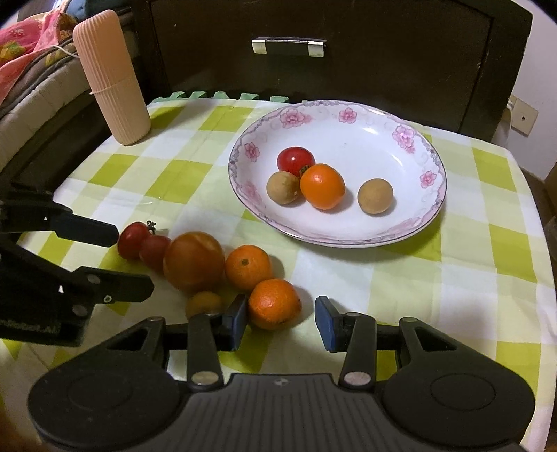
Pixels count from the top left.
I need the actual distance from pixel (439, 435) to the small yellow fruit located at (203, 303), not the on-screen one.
14.6cm
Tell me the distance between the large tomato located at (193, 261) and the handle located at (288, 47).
26.3cm
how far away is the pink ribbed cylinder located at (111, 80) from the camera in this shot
20.7cm
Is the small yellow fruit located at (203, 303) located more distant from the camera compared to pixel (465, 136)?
no
